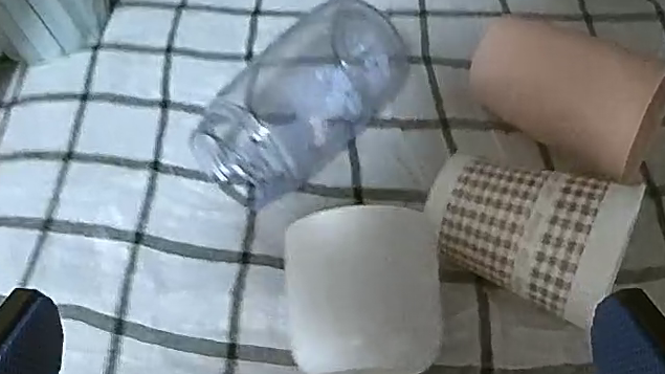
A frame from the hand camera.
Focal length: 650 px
Going to the checked paper cup at (546, 234) after the frosted white cup at (366, 319), would the gripper head left or right?
(A) left
(B) right
-> (B) right
For an arm entering from the right edge of the camera's view, which of the checked paper cup at (546, 234) or the frosted white cup at (366, 319) is first in line?
(A) the frosted white cup
(B) the checked paper cup
-> (B) the checked paper cup
Would a gripper entering from the right border of the photo reach the sunflower vase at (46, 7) sooner than one entering from the left border?
(A) no
(B) yes
-> (A) no
Would the sunflower vase take up more of the picture if it were relocated to the frosted white cup at (366, 319)'s position?
(A) yes
(B) no
-> (A) yes
Relative to the sunflower vase, is steering to the right a move away from or toward it?
(A) away from
(B) toward
-> (A) away from
